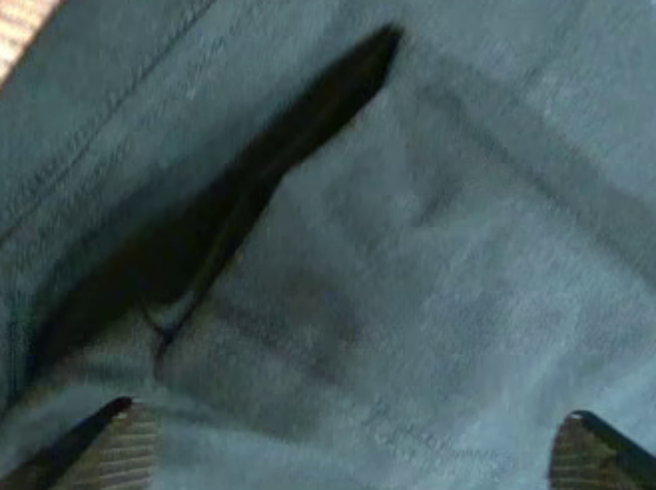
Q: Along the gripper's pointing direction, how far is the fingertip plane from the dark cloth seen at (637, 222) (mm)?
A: ~85 mm
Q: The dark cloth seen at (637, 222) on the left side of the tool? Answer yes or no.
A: no
